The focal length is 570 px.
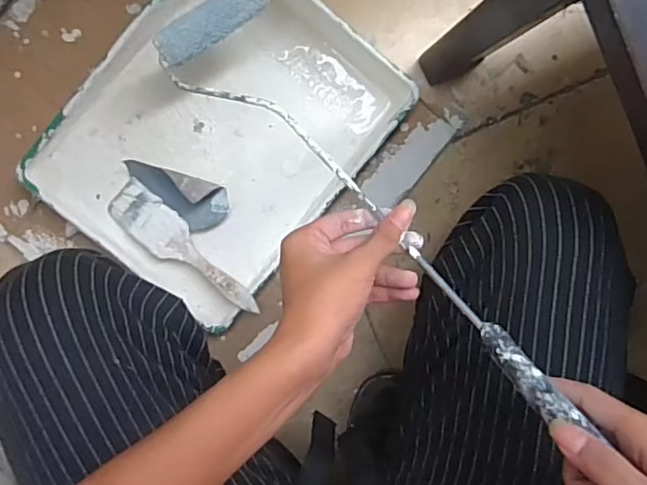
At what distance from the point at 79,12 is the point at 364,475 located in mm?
577

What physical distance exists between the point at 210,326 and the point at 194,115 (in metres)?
0.238

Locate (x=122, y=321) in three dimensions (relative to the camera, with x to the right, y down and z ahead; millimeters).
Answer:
(-138, 54, 388)

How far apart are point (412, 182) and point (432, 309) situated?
263mm

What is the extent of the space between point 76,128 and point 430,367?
0.447 metres

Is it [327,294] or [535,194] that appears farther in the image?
[535,194]

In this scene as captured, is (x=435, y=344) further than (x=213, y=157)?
No

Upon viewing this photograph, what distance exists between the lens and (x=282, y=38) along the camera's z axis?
0.665 metres

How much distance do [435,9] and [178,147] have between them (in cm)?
35.2

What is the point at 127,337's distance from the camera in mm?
388

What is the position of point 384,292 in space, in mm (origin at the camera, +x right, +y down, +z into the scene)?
(43, 35, 402)

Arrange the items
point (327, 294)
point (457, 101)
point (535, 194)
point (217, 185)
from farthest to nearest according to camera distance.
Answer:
point (457, 101)
point (217, 185)
point (535, 194)
point (327, 294)

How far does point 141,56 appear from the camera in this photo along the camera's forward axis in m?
0.624

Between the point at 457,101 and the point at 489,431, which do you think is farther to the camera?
the point at 457,101

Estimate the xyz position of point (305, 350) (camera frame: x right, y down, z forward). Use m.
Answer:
(-0.011, 0.067, 0.351)

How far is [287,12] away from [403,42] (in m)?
0.143

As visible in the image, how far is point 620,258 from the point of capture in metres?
0.416

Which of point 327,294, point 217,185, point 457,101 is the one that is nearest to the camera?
point 327,294

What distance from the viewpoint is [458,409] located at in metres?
0.425

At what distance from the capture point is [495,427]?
41.3 cm

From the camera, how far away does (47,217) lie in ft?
2.152

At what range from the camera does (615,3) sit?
307mm

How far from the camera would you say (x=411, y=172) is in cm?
68.3
